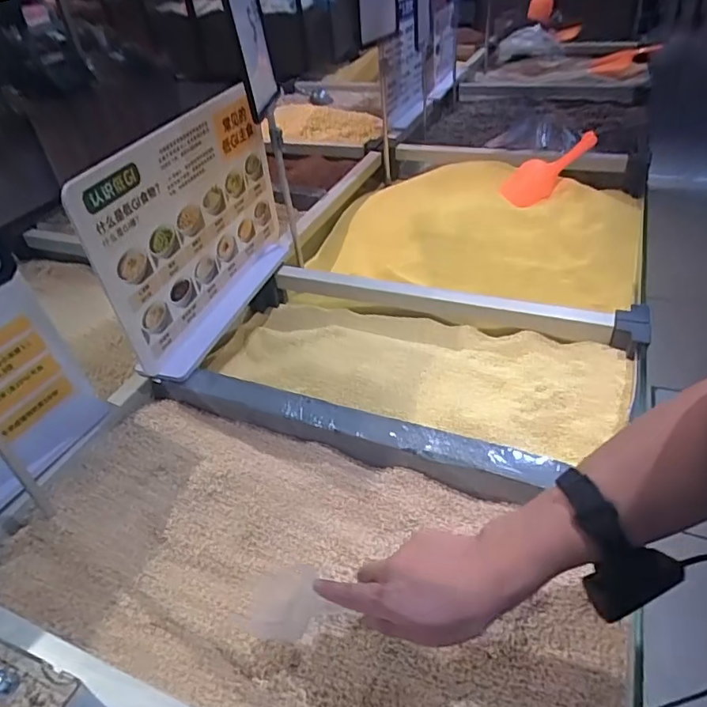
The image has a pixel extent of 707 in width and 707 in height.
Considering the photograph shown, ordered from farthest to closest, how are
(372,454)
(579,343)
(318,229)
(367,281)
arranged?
(318,229) > (367,281) > (579,343) > (372,454)

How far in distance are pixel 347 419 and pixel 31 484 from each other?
381 mm

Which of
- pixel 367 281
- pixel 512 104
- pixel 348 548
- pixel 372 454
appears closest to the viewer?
pixel 348 548

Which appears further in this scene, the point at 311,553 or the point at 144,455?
the point at 144,455

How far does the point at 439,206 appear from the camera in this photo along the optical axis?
115.4 cm

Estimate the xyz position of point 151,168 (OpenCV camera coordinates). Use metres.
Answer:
(-0.269, -0.246, 0.705)

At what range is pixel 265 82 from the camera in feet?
3.105

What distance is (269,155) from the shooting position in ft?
3.150

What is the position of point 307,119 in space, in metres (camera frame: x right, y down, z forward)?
(-0.140, -0.709, 1.603)

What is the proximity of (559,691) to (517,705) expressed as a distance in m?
0.039

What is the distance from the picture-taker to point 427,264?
1028 millimetres

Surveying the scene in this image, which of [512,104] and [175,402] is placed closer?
[175,402]

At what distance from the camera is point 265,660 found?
0.521m

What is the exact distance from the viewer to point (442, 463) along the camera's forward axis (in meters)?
0.643

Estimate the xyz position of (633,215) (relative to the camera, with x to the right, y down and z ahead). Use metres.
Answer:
(0.628, -0.309, 1.186)

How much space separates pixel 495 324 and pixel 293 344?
0.354m

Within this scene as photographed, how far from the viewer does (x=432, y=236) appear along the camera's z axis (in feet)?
3.473

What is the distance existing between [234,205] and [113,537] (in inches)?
21.74

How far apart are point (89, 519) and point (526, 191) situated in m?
1.229

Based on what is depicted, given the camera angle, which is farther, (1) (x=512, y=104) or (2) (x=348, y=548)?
(1) (x=512, y=104)

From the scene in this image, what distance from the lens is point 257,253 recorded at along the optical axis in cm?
100.5

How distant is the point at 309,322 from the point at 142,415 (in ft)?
1.232

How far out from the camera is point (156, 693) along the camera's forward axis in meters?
0.472
